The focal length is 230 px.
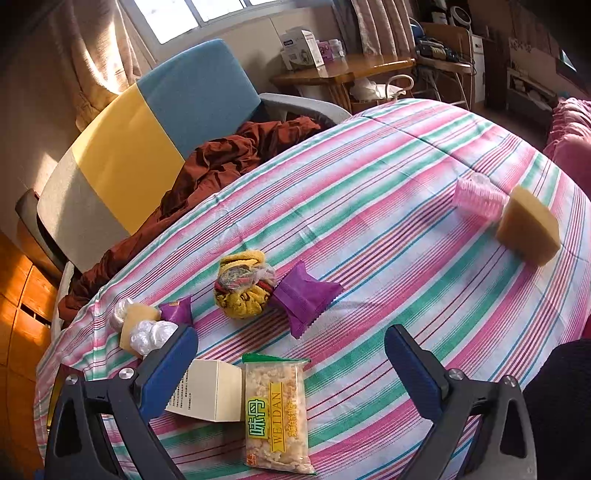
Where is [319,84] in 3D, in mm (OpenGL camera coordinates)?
(104, 617, -633)

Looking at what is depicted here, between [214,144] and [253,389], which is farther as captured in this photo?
[214,144]

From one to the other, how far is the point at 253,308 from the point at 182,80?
86.3cm

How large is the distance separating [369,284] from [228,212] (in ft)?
0.766

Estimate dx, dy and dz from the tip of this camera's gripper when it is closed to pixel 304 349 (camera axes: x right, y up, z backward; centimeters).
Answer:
(1.1, -4.4, -5.8)

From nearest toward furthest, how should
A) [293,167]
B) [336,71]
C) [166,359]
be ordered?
[166,359] → [293,167] → [336,71]

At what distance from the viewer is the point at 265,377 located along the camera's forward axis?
0.165 meters

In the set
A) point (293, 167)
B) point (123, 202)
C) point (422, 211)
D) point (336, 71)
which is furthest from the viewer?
point (123, 202)

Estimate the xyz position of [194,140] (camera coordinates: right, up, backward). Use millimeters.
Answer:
(-356, 435, -704)

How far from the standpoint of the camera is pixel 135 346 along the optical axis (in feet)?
0.579

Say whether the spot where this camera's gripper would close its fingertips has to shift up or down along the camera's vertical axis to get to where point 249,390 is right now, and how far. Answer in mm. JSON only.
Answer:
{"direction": "down", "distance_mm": 73}

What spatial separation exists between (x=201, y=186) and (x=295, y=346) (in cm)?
40.4

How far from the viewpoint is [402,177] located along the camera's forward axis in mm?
260

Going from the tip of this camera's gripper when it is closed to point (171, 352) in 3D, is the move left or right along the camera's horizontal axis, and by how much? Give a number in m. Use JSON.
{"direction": "left", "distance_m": 0.052}

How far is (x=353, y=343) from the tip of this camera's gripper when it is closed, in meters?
0.078

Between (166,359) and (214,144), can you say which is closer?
(166,359)

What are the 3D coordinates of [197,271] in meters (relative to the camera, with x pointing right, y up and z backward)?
(-0.124, -0.019, -0.286)

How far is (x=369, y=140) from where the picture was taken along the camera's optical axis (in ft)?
1.077

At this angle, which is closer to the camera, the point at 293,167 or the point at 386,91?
the point at 293,167

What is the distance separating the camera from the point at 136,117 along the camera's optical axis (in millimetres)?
567

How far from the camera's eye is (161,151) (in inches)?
26.46

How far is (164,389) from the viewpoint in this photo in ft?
0.227

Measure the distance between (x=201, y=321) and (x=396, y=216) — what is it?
0.830 ft

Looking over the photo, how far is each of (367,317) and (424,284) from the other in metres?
0.062

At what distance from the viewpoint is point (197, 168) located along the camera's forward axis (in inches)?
18.59

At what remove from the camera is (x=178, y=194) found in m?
0.469

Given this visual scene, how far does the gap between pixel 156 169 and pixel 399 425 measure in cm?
94.4
